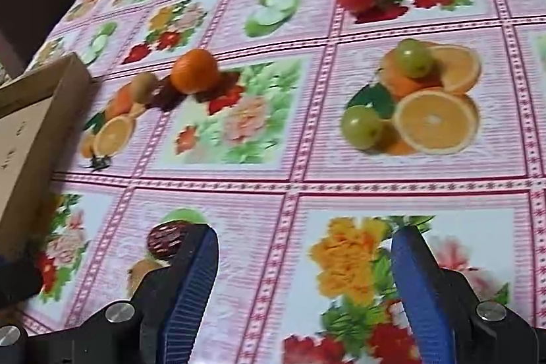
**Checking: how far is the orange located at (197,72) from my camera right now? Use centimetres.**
27.8 cm

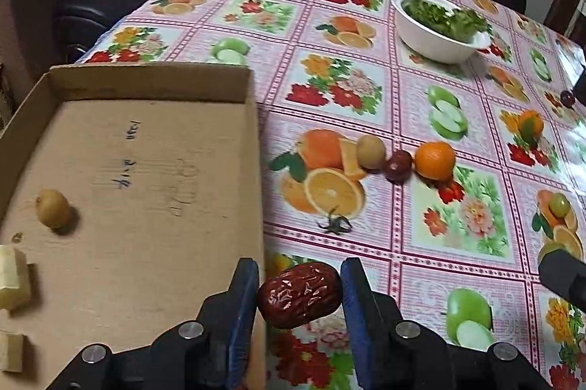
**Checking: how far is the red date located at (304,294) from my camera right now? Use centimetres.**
10.4 cm

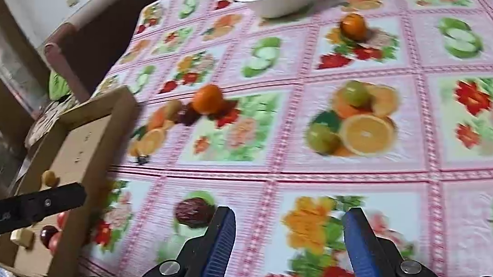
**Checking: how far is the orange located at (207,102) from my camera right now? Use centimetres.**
28.6 cm

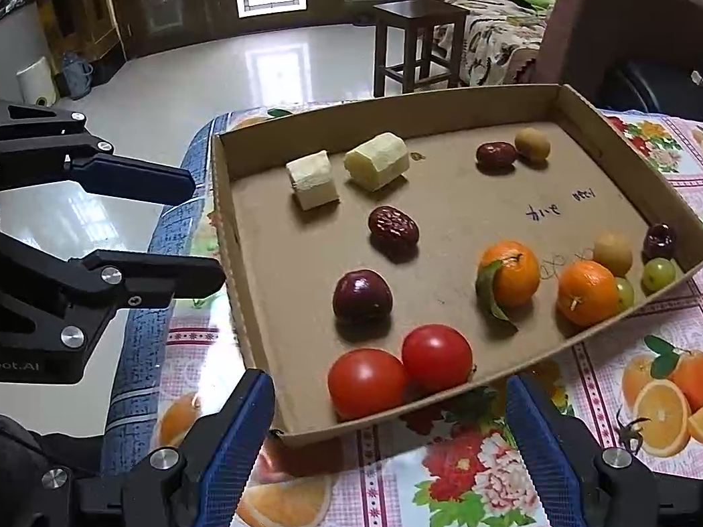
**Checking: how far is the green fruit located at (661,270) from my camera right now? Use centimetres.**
22.4 cm

